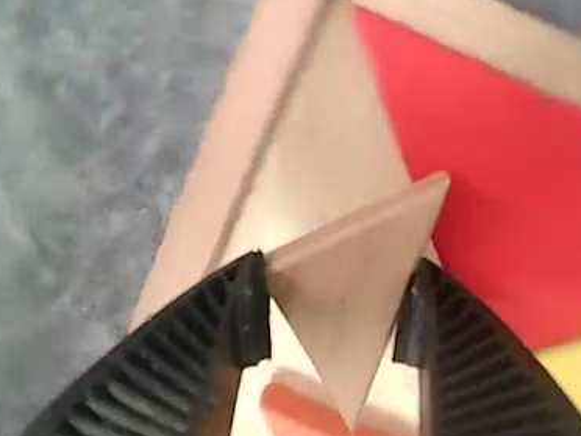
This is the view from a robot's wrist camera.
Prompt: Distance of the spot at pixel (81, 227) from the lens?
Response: The spot at pixel (81, 227) sits about 14.5 cm away.

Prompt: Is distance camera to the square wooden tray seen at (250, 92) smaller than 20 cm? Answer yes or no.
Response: Yes.

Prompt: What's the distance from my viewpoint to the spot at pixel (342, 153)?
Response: I'd estimate 13.0 cm.

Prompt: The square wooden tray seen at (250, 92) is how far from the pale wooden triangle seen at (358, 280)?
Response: That's roughly 3.9 cm.

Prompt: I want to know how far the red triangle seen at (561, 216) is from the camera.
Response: The camera is 12.0 cm from the red triangle seen at (561, 216).

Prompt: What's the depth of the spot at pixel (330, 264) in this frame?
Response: The spot at pixel (330, 264) sits about 12.2 cm away.

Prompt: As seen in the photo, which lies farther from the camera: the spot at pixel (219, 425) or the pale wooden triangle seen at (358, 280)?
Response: That's the pale wooden triangle seen at (358, 280).

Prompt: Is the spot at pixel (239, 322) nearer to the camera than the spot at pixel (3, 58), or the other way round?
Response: Closer: the spot at pixel (239, 322)

